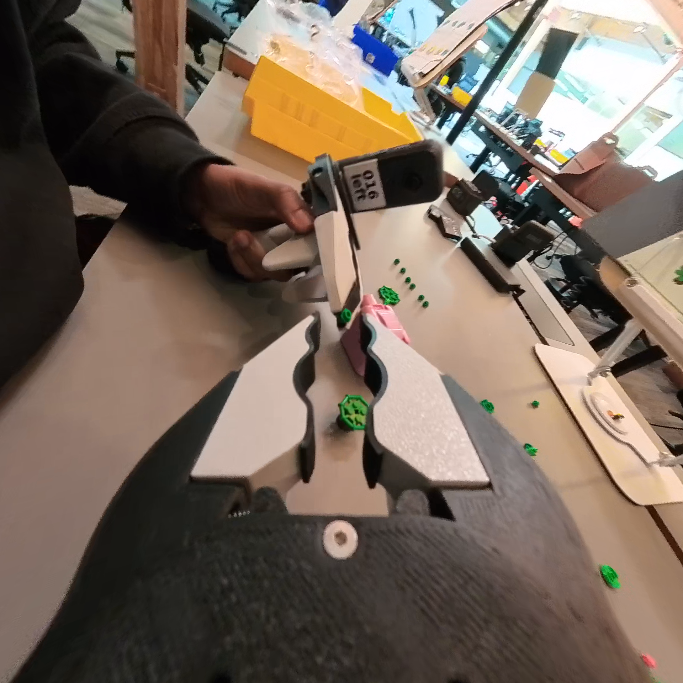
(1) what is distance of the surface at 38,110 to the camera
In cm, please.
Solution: 19.3 centimeters
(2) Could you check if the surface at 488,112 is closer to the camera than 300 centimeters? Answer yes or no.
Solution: no
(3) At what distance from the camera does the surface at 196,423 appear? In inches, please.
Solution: 3.0 inches
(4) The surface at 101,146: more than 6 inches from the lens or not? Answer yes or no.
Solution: yes
